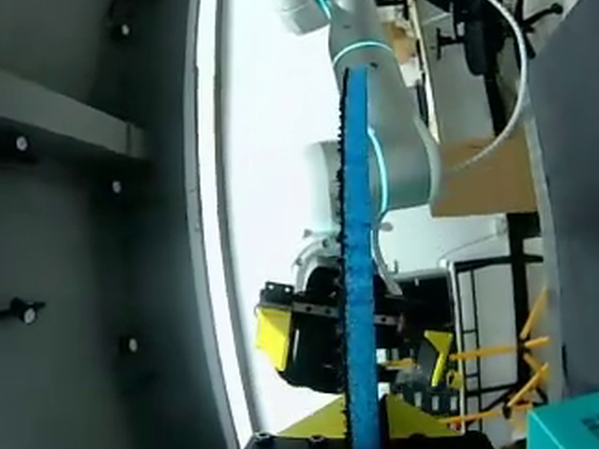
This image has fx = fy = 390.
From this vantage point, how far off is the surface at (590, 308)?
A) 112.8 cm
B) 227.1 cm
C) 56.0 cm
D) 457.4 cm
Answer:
C)
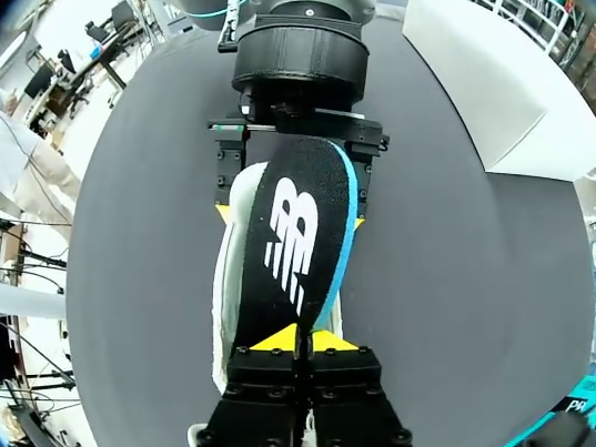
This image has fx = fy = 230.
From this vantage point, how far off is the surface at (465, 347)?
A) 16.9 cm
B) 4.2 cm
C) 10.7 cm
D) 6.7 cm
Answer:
A)
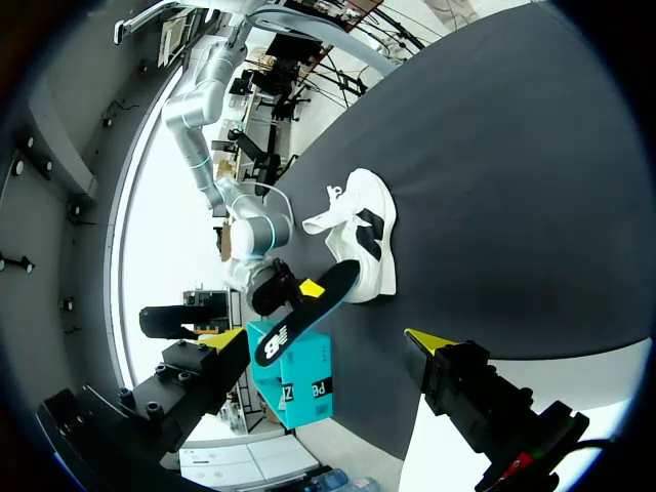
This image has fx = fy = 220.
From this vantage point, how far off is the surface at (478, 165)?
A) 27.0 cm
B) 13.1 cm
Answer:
A)
